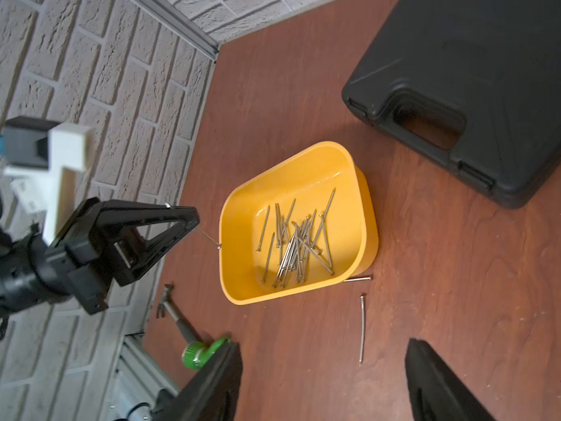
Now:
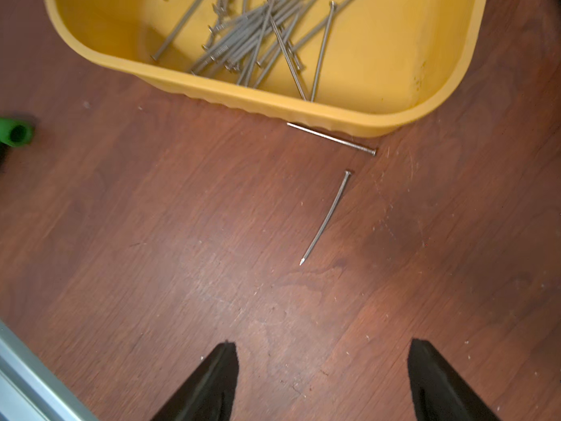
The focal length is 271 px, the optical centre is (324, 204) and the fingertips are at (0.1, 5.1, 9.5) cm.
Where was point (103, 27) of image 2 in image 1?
[241, 281]
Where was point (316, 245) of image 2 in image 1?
[364, 349]
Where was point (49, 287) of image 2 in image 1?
out of view
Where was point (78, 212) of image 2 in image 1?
[255, 374]
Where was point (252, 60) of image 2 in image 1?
[298, 260]
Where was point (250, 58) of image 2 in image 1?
[298, 260]
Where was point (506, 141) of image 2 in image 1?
[442, 231]
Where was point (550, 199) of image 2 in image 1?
[490, 253]
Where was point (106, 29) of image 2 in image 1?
[243, 281]
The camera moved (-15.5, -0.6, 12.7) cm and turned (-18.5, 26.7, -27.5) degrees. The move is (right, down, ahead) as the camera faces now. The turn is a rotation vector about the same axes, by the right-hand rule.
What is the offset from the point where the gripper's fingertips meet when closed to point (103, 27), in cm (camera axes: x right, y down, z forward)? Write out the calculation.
Same point in image 1: (241, 281)
Lens distortion: small, but non-square pixels can throw off triangulation
Estimated depth: about 19.2 cm
Right of the camera: about -15.7 cm
Down from the camera: about -11.8 cm
Offset = (right, down, depth) - fingertips = (-15.7, -11.8, 19.2) - (0.1, 5.1, 9.5) = (-15.8, -16.9, 9.7) cm
Between the fingers? no
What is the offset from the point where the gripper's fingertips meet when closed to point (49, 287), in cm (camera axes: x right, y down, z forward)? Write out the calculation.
Same point in image 1: out of view, so can't triangulate
Estimated depth: about 21.6 cm
Right of the camera: about -22.0 cm
Down from the camera: about 6.2 cm
Offset = (right, down, depth) - fingertips = (-22.0, 6.2, 21.6) - (0.1, 5.1, 9.5) = (-22.1, 1.1, 12.1) cm
Between the fingers? no
